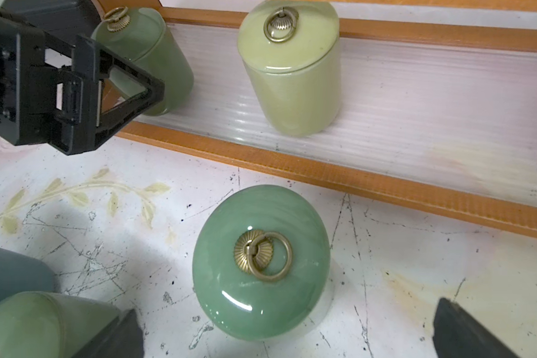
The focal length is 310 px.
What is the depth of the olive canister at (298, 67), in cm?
23.5
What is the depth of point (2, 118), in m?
0.183
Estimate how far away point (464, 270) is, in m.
0.223
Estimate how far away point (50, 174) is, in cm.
34.4
